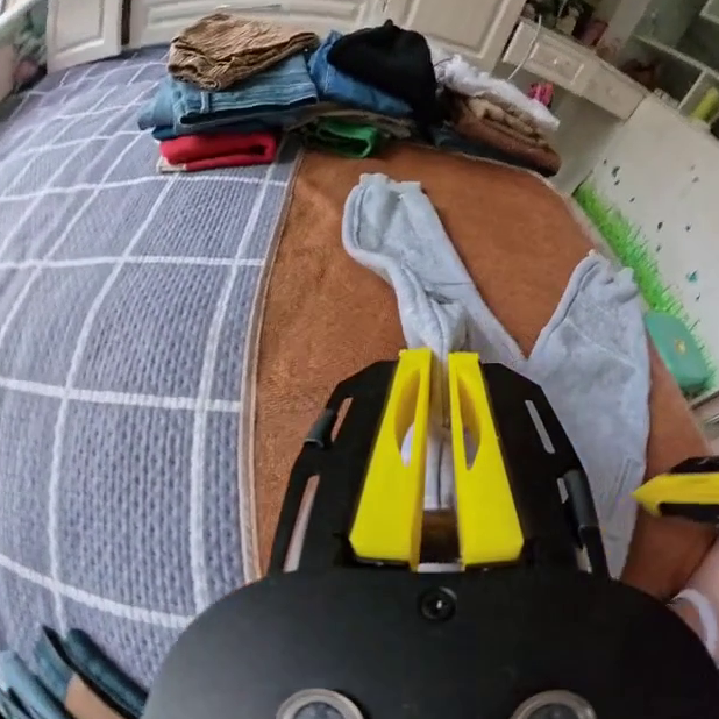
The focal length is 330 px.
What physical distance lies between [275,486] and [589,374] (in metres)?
0.626

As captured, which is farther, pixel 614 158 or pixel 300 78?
pixel 614 158

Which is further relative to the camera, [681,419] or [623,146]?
[623,146]

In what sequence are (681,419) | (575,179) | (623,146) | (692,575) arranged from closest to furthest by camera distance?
(692,575)
(681,419)
(623,146)
(575,179)

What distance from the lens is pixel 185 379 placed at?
0.495m

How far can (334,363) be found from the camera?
0.542 m

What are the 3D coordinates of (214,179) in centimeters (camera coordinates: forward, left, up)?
(77.4, 41.2, 46.5)

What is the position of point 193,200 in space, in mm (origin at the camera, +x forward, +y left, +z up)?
(727, 434, 382)

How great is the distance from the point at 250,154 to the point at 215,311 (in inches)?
21.45

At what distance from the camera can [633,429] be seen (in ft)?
1.621

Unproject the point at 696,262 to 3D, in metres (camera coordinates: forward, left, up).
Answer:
(1.376, -2.283, 0.696)

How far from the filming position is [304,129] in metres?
0.900

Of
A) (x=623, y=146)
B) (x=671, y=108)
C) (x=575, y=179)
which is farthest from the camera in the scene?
(x=575, y=179)

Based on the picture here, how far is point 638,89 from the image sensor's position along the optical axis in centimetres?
141.4

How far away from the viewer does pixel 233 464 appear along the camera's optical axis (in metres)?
0.439

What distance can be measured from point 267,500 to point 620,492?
58.2 cm

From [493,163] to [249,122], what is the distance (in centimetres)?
90.7

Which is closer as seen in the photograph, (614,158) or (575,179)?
(614,158)

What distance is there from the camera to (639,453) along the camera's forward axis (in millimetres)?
462

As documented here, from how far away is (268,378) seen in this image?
20.22 inches

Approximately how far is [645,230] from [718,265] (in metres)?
0.743

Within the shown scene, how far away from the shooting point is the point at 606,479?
1.436 ft

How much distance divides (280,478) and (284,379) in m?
0.153
